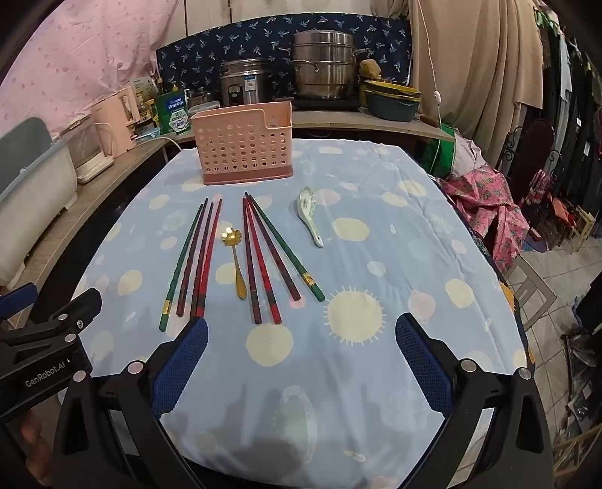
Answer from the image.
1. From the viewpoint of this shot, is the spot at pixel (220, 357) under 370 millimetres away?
Yes.
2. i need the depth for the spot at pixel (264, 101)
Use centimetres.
91.3 centimetres.
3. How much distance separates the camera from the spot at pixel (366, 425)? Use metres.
0.158 metres.
